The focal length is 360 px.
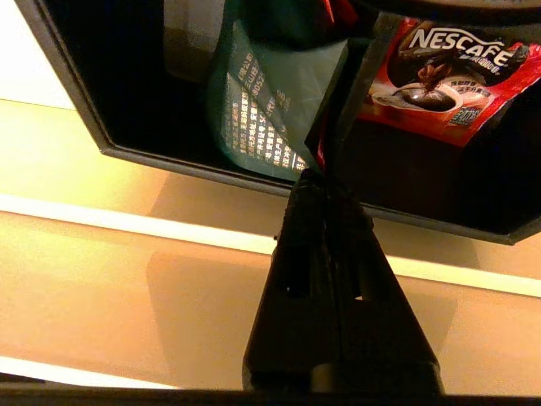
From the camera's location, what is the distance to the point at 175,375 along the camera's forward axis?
13.3 centimetres

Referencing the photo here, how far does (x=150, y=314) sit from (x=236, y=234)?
49 mm

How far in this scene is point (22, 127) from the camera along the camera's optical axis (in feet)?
0.652

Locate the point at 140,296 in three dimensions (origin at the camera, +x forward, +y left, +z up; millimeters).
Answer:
(152, 54, -39)

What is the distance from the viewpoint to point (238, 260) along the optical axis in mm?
167

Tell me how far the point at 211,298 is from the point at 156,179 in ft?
0.221

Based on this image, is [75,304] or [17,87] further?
[17,87]

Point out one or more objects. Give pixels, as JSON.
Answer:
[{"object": "red coffee packet", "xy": [449, 84]}, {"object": "pale green packet", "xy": [262, 112]}]

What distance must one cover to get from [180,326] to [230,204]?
0.193ft

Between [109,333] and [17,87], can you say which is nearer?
[109,333]

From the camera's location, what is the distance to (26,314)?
0.468 ft

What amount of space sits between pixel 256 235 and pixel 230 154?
42 millimetres

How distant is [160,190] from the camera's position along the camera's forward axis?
0.582 feet

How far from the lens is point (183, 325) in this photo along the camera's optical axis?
146mm

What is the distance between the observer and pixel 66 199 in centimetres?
17.0

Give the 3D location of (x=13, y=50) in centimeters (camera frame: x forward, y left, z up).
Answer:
(18.5, 13.0, 7.7)

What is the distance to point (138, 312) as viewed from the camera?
147mm
